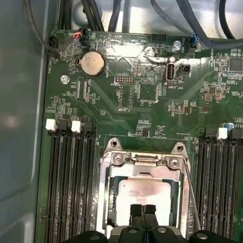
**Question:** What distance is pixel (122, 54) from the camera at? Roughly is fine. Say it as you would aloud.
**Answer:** Twenty centimetres

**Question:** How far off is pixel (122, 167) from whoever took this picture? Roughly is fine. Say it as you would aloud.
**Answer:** Nineteen centimetres

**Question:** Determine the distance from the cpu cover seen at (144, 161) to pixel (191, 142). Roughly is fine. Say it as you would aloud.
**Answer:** Four centimetres

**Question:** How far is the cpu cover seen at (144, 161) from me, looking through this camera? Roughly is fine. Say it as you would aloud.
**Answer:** Nineteen centimetres

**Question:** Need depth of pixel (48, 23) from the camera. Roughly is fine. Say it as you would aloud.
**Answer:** Twenty centimetres

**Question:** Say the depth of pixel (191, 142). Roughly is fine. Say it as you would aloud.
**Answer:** Nineteen centimetres

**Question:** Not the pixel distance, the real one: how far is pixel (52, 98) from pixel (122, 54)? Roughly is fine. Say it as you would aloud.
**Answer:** Seven centimetres

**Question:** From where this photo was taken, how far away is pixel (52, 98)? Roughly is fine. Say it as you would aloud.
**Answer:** Twenty centimetres

